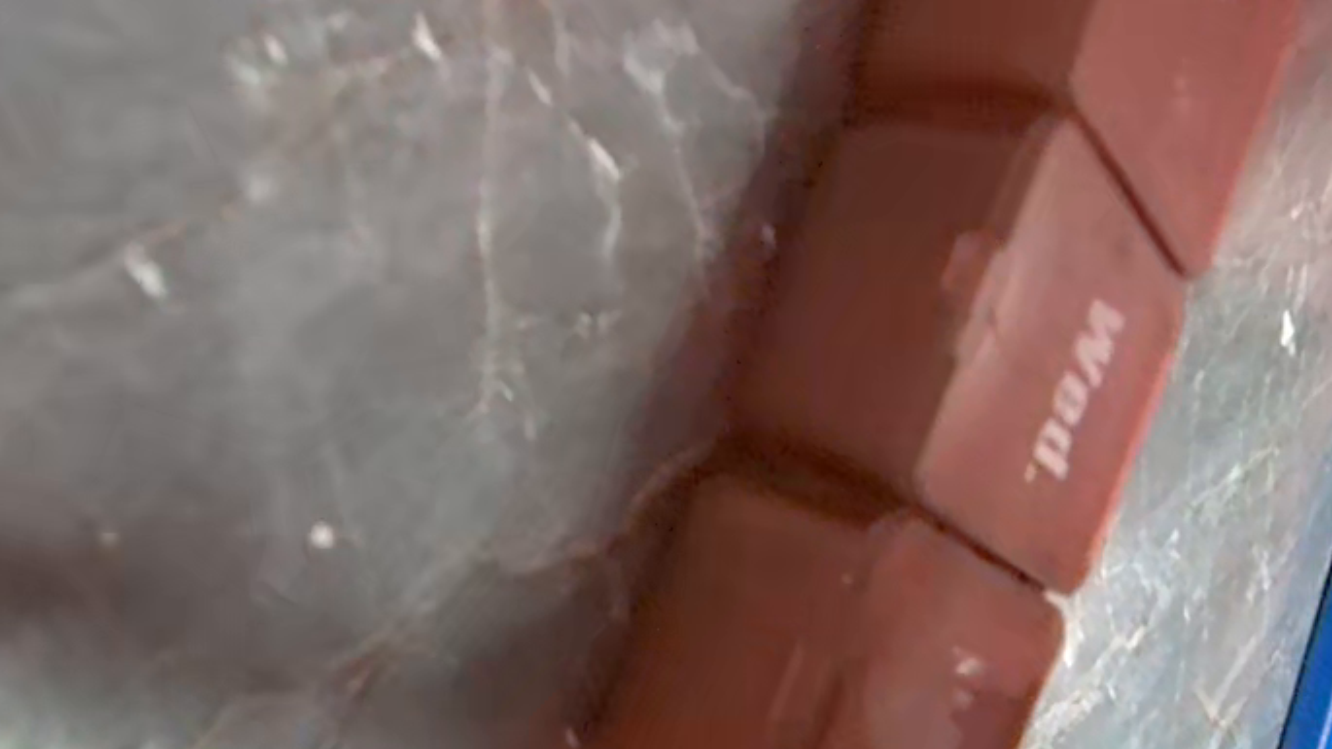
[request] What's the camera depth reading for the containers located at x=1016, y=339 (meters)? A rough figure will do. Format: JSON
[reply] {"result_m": 0.10}
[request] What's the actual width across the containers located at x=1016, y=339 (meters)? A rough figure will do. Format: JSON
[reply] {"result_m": 0.04}
